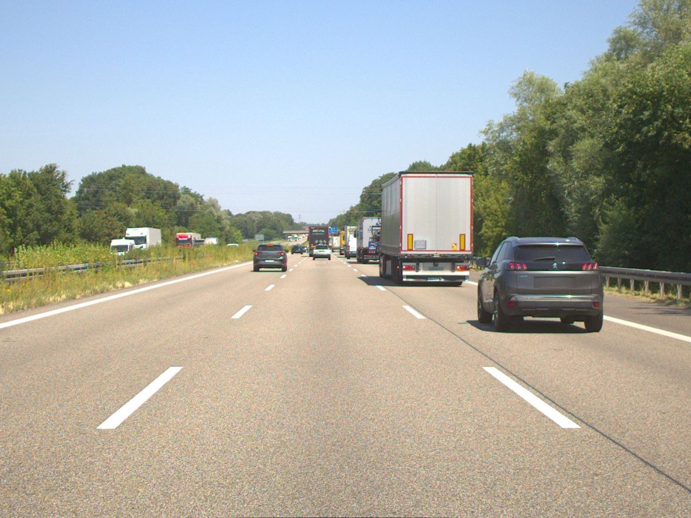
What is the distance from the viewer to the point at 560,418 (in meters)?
12.8

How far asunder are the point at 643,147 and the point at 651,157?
115 cm

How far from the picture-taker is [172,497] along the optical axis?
8.84m

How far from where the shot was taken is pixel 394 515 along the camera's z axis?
8152 mm

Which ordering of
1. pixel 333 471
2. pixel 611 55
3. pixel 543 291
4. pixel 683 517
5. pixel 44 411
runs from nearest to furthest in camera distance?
pixel 683 517 → pixel 333 471 → pixel 44 411 → pixel 543 291 → pixel 611 55

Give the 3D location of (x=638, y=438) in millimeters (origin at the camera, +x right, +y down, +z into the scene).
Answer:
(2269, 1386, 11490)

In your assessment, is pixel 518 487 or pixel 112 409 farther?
pixel 112 409

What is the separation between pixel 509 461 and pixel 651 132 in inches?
1630

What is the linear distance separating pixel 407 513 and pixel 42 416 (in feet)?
17.4

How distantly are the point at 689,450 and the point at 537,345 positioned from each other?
1075 centimetres

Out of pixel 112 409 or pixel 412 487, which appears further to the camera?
pixel 112 409

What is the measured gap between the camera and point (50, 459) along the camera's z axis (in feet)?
33.7

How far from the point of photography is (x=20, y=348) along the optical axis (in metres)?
20.5

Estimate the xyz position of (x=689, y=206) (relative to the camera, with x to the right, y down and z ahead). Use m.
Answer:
(11.90, -1.81, 51.22)

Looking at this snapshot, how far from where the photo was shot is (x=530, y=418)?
42.0 feet

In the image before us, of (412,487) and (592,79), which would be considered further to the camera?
(592,79)

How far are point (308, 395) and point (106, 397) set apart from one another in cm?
198

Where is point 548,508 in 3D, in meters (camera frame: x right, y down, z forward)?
(1.16, 1.42, 8.46)

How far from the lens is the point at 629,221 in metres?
59.2

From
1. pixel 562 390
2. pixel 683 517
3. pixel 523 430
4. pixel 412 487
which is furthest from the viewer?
pixel 562 390

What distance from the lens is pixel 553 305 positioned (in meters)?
23.7

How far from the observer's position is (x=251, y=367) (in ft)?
58.4

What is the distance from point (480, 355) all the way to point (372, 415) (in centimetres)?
731
